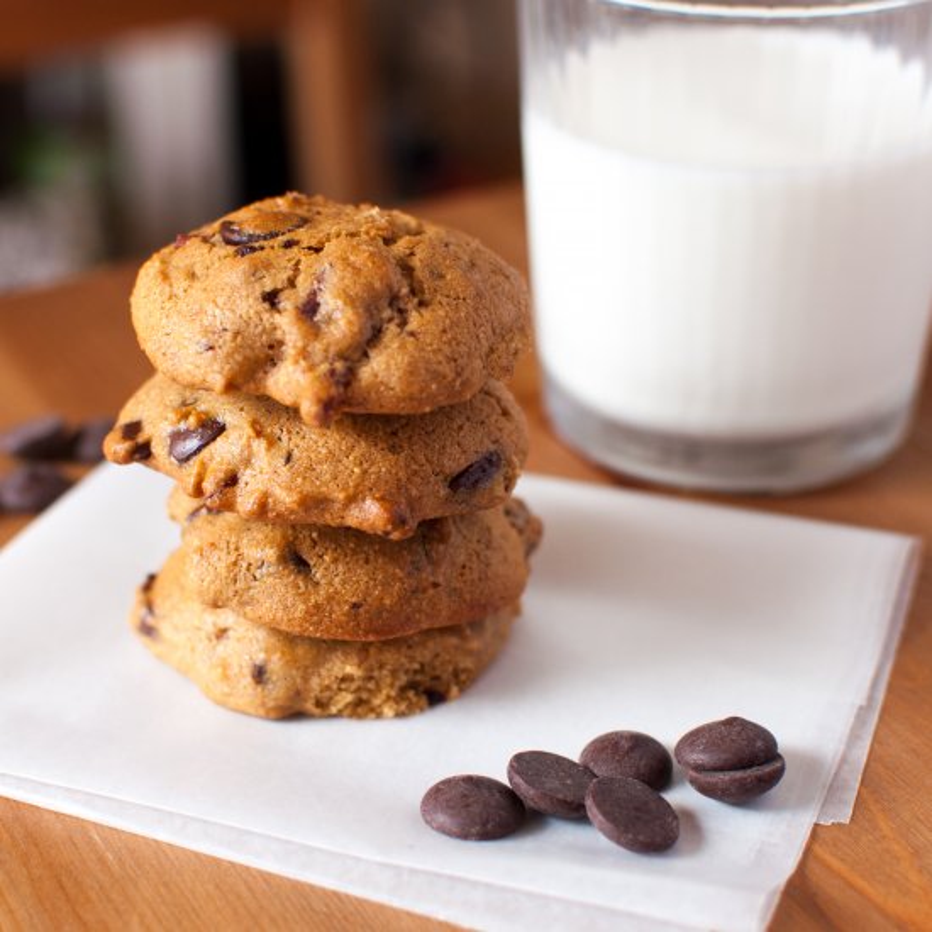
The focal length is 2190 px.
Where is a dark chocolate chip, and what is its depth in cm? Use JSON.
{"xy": [726, 746], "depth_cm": 31.8}
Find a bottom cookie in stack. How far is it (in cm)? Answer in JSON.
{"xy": [336, 663], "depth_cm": 33.5}
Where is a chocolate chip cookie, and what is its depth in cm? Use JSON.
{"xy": [324, 458], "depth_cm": 31.5}
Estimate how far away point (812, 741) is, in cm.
32.9
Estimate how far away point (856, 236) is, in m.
0.385
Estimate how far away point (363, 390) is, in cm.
30.6
